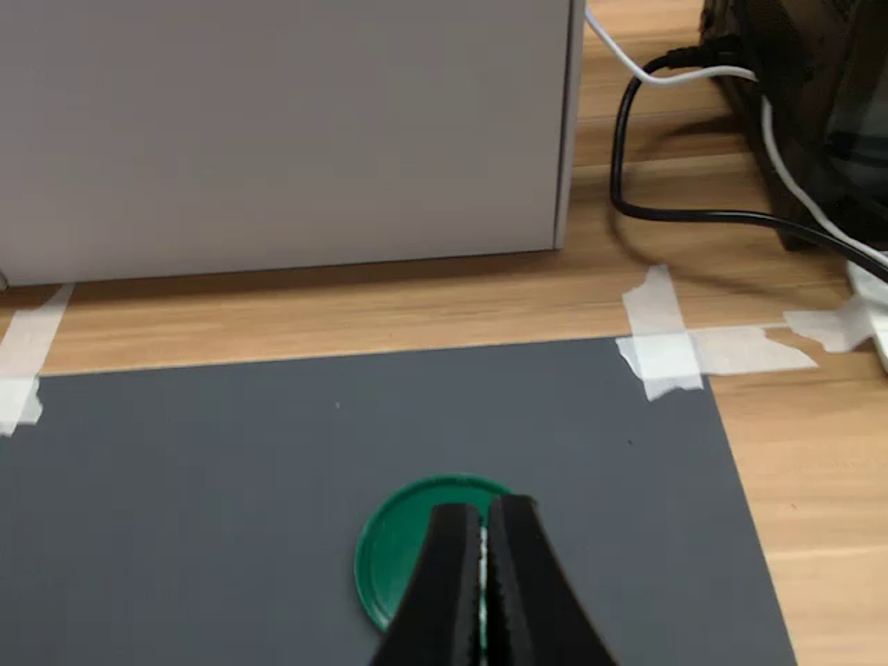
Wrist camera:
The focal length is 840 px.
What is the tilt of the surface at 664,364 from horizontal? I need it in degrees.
0°

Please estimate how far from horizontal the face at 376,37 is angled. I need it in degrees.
85°

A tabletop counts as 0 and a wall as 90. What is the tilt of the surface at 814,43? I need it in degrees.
90°

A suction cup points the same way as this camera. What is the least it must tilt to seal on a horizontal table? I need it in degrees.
42°

